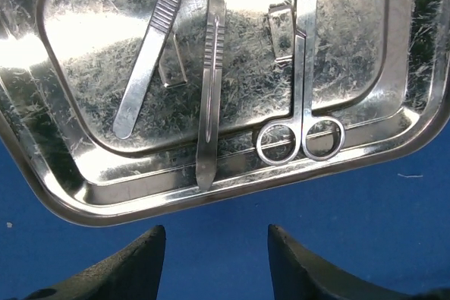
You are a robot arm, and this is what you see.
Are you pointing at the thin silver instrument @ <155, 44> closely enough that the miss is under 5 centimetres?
no
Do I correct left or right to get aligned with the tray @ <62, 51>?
left
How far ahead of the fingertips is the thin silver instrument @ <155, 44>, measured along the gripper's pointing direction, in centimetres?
roughly 7 centimetres
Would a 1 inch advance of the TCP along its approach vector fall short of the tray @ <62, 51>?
yes
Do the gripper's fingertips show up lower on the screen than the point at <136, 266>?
no
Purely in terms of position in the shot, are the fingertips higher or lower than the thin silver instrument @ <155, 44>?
lower
